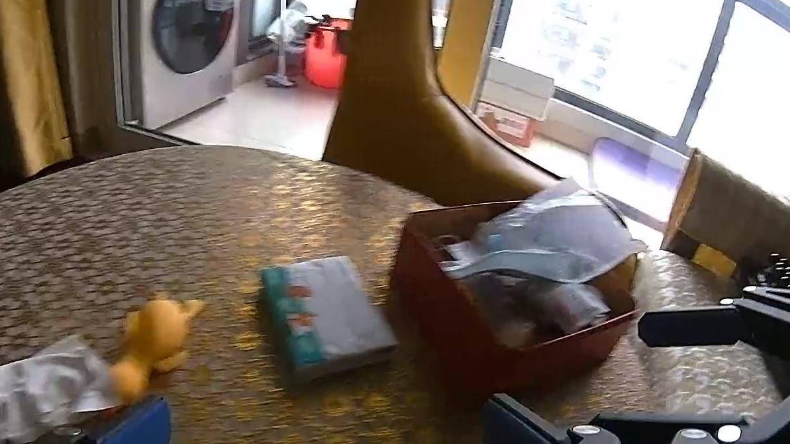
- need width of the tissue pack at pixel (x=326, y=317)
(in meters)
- roughly 0.090 m
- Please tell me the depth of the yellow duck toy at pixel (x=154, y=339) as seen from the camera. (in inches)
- The camera is 14.2 in from the yellow duck toy at pixel (x=154, y=339).
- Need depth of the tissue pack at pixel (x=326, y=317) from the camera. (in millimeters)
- 404 mm from the camera.
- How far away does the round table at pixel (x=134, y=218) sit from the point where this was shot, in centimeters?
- Somewhere near 51.8 cm.
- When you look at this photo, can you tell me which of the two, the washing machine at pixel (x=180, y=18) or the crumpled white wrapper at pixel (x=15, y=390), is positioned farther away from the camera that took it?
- The washing machine is the farther one.
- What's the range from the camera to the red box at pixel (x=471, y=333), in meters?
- Around 0.378 m.
